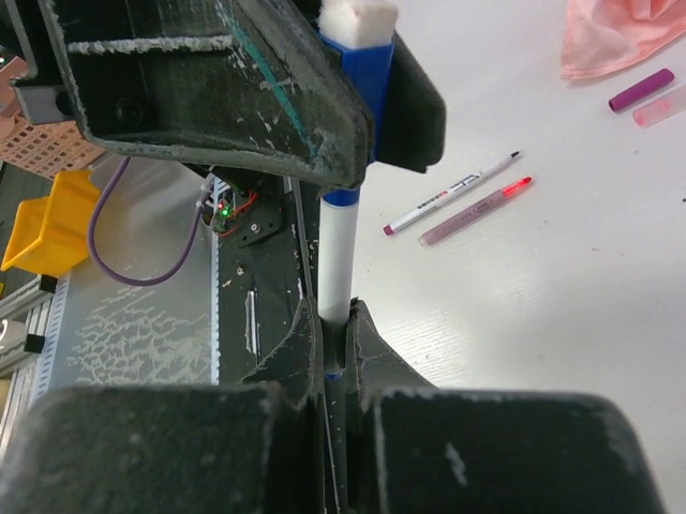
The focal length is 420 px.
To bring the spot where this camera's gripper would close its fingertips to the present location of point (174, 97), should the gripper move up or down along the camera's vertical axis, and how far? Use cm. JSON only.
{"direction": "up", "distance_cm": 5.6}

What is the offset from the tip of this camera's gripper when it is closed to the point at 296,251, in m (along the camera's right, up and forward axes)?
(-0.048, 0.025, 0.303)

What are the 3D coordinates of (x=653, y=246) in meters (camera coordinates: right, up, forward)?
(0.212, 0.008, 0.283)

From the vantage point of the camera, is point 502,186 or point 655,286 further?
point 502,186

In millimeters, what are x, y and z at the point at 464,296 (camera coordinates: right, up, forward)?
(99, -31, 341)

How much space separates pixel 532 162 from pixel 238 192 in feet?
1.093

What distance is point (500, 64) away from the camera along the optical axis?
404mm

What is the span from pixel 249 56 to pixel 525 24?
0.428 metres

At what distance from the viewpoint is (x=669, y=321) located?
0.264 m

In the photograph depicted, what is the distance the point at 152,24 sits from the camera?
95mm

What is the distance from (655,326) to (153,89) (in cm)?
31.0

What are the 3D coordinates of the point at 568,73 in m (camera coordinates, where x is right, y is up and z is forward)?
(0.190, 0.156, 0.349)

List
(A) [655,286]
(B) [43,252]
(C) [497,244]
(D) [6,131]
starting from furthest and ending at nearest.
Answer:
(D) [6,131] → (B) [43,252] → (C) [497,244] → (A) [655,286]

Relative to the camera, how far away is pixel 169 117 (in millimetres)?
106

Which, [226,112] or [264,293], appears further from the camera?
[264,293]

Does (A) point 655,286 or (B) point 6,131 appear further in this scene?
(B) point 6,131

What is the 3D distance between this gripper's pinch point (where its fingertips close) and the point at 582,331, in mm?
220

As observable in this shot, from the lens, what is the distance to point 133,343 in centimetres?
54.4

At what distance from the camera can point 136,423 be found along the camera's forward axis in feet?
0.108

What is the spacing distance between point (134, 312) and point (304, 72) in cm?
58.1

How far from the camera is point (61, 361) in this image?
0.620 metres

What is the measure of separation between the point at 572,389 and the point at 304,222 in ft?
1.015

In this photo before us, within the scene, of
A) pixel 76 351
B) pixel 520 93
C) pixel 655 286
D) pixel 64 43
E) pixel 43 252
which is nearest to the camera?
pixel 64 43

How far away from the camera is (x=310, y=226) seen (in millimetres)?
473

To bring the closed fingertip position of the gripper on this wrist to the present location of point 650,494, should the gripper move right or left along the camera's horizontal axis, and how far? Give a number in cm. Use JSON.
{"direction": "right", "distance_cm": 2.4}

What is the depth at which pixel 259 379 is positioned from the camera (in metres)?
0.078

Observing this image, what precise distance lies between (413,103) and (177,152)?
55mm
